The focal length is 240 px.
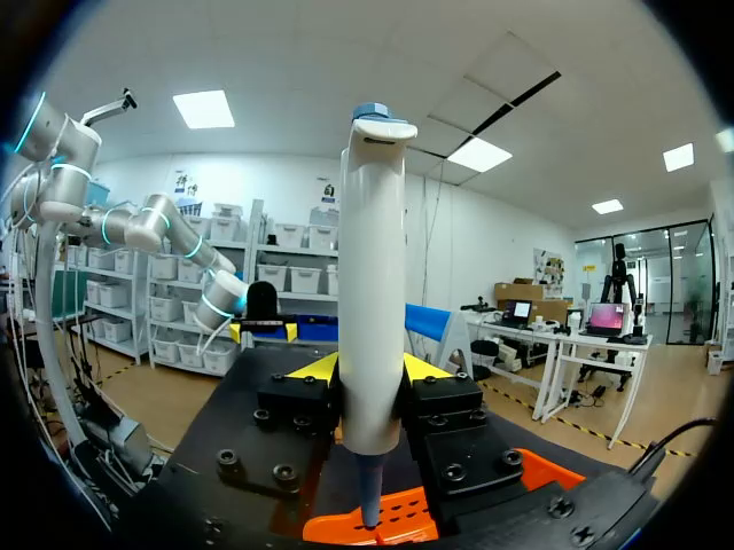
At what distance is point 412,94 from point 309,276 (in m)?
1.851

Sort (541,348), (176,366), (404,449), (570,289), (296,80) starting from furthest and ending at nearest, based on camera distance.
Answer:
(570,289) > (541,348) > (176,366) > (296,80) > (404,449)

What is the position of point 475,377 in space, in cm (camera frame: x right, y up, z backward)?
(85.2, -89.7, -172.2)

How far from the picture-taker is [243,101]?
160.2 centimetres

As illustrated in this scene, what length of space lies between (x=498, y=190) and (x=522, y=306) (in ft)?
6.888

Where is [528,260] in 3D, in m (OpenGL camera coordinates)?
(2.824, 0.145, -3.729)

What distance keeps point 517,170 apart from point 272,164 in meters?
3.129

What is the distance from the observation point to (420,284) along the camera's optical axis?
3.020 metres

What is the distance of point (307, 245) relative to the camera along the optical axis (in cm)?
232.5

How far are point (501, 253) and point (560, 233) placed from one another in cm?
230.0

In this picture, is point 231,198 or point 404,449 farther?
point 231,198

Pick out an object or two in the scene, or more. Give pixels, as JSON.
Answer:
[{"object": "bin", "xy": [403, 527]}, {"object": "pipette", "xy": [373, 287]}]

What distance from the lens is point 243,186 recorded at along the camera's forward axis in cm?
249.5

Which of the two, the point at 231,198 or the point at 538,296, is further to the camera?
the point at 538,296

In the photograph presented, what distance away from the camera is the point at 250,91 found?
1487mm

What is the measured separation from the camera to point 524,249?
146.60 inches

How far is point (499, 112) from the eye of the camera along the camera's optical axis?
1622mm

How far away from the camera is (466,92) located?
1.465 metres
